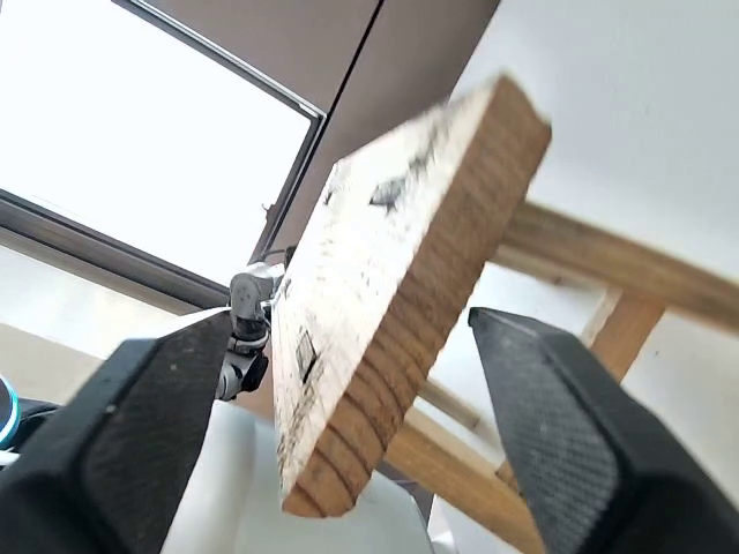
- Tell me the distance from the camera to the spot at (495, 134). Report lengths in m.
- 0.086m
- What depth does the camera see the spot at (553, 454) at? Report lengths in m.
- 0.064m
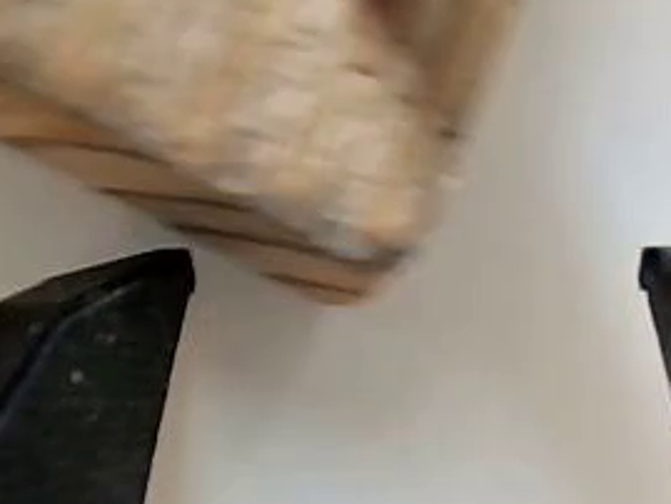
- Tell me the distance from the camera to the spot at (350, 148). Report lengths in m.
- 0.082m
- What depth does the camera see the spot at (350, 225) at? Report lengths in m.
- 0.083m
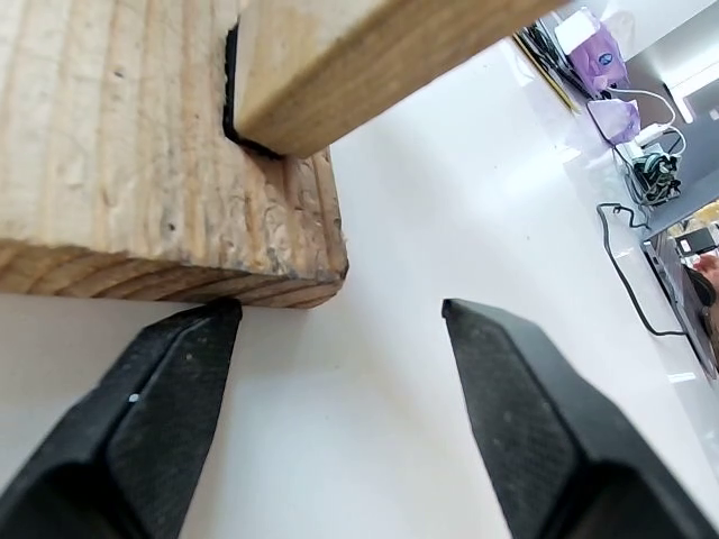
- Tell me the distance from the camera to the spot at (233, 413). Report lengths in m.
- 0.087m
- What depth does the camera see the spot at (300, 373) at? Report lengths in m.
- 0.102m
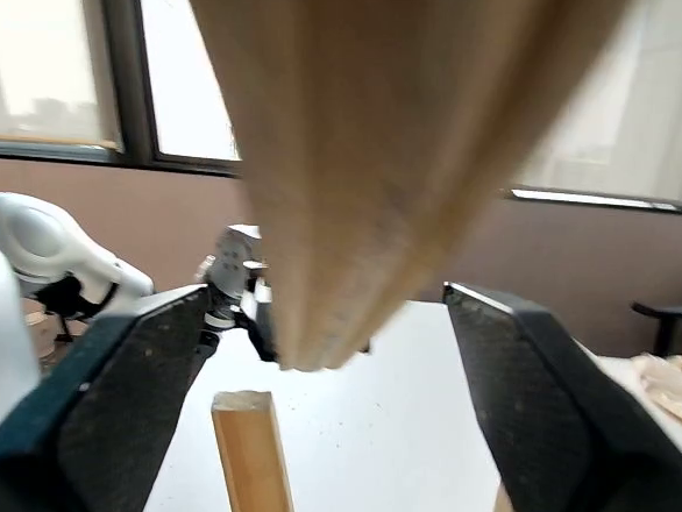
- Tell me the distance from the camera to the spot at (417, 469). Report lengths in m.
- 0.423m
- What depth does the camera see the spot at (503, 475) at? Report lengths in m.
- 0.070m
